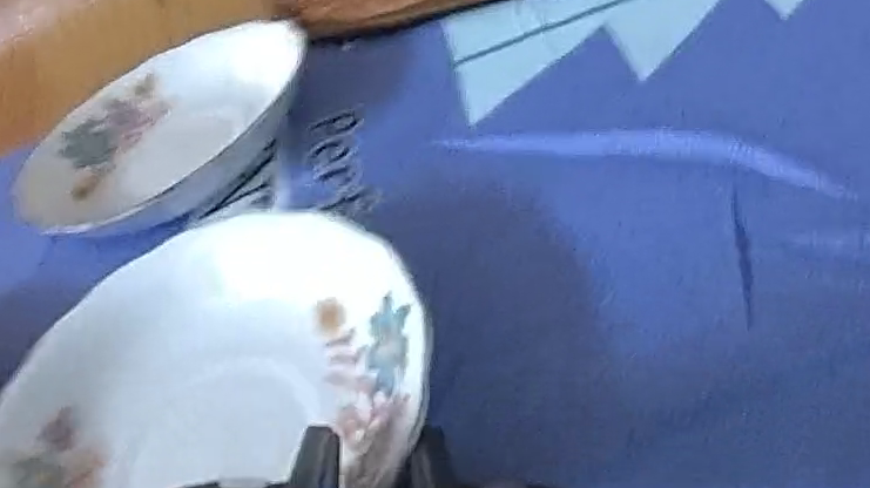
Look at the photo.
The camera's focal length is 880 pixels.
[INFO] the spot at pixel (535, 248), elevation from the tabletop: 0.0 centimetres
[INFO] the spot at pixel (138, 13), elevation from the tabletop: 1.8 centimetres
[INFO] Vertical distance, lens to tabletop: 14.1 centimetres
